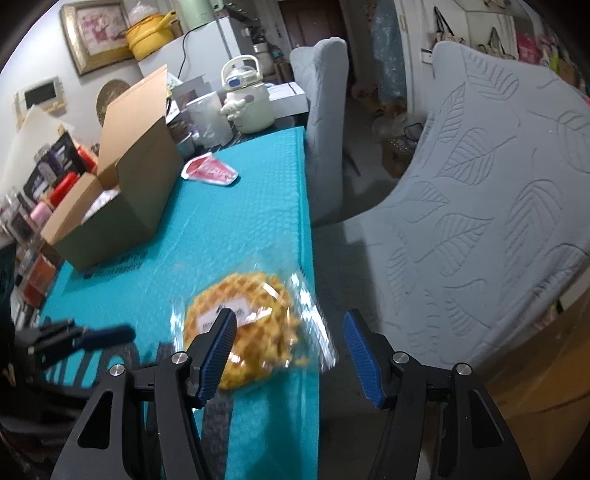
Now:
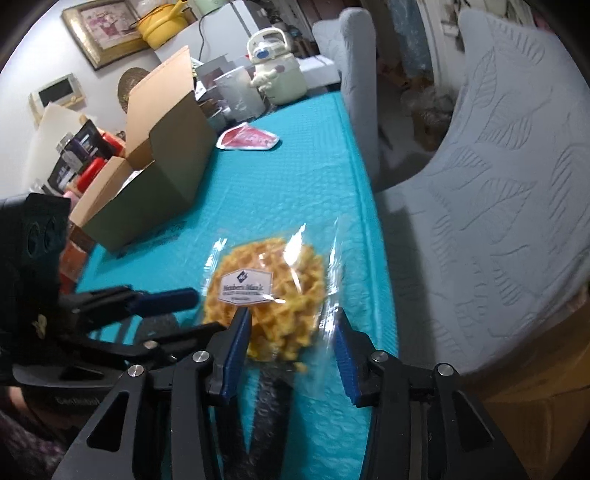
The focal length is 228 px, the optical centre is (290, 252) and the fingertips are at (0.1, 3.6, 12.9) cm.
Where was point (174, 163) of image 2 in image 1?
[139, 193]
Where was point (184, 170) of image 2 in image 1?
[149, 200]
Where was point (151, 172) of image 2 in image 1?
[117, 202]
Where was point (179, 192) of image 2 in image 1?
[142, 222]
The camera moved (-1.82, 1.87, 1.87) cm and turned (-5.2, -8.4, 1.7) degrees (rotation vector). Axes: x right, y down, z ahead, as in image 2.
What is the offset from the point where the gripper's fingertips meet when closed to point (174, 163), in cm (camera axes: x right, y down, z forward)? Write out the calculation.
In image 1: (139, 193)
Lens distortion: too large to triangulate
Depth ≈ 26.4 cm
Right of the camera ≈ -15.7 cm
Down from the camera ≈ -12.1 cm
From the fingertips = (right, down, depth) - fingertips = (-15.7, -12.1, 26.4) - (0.1, 3.6, 12.9) = (-15.8, -15.7, 13.5) cm
Between the fingers? no
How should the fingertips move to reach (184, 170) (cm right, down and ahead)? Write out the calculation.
In image 1: (149, 200)
Lens distortion: too large to triangulate
Depth ≈ 28.7 cm
Right of the camera ≈ -15.1 cm
Down from the camera ≈ -11.7 cm
From the fingertips = (right, down, depth) - fingertips = (-15.1, -11.7, 28.7) - (0.1, 3.6, 12.9) = (-15.2, -15.3, 15.8) cm
Between the fingers? no
